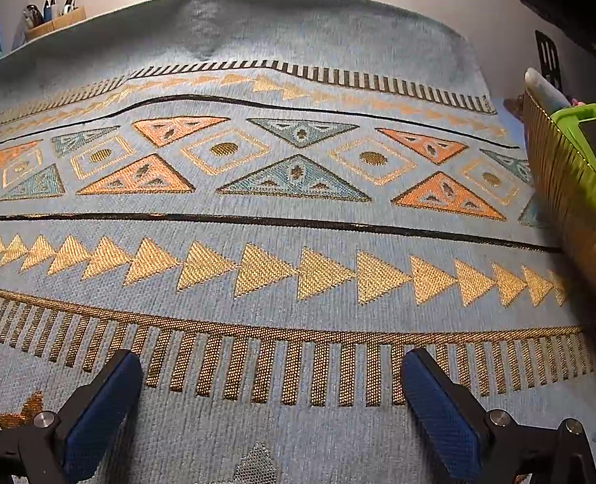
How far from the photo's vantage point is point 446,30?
0.275 m

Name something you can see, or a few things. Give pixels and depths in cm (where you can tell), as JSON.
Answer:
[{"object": "gold ribbed bowl", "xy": [595, 230]}, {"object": "patterned blue mat", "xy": [266, 235], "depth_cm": 14.9}]

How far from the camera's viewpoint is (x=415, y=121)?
0.244 m

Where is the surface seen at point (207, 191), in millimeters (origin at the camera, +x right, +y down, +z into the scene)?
(-51, -29, 167)

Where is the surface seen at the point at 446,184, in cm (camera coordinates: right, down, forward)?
(10.0, -4.0, 18.9)

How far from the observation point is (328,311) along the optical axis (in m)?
0.125

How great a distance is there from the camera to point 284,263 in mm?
139

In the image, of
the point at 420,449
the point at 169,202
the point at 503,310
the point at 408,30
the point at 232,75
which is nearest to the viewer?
the point at 420,449

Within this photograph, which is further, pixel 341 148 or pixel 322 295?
pixel 341 148

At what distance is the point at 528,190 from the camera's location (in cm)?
20.2

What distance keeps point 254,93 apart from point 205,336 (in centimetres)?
20.5

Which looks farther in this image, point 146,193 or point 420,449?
point 146,193

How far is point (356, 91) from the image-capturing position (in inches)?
10.71

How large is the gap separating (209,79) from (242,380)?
24.2cm

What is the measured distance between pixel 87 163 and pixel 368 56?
291mm

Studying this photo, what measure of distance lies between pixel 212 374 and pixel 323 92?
251 millimetres

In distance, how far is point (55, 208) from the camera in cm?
15.6

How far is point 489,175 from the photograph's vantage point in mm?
204
